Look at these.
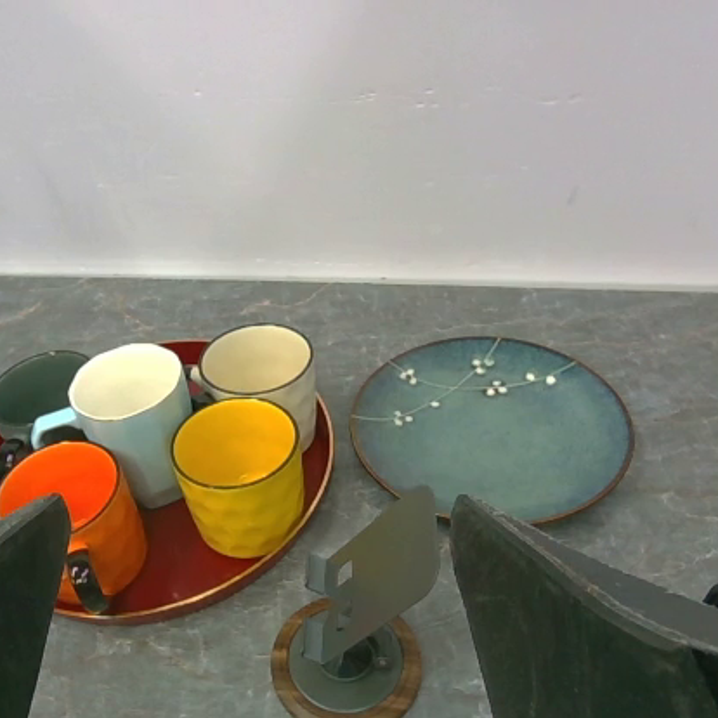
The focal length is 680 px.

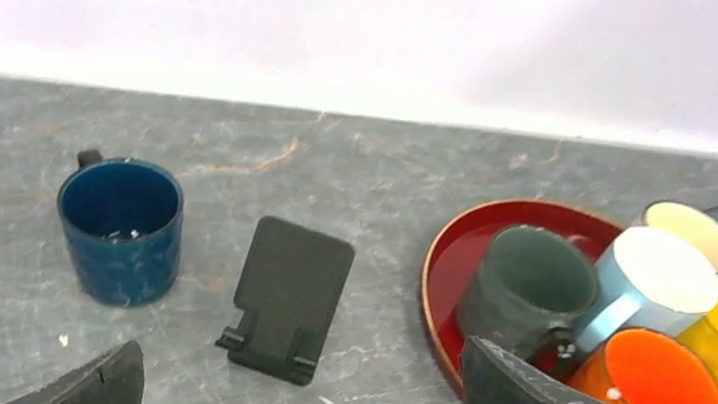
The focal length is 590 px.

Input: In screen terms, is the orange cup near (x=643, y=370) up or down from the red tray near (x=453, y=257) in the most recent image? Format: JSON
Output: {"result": "down"}
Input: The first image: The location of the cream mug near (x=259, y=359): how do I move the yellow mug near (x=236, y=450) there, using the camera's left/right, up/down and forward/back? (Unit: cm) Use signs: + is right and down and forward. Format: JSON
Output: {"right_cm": 1.7, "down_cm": -7.0, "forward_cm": 3.3}
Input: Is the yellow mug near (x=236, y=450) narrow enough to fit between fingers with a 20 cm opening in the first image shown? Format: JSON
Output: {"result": true}
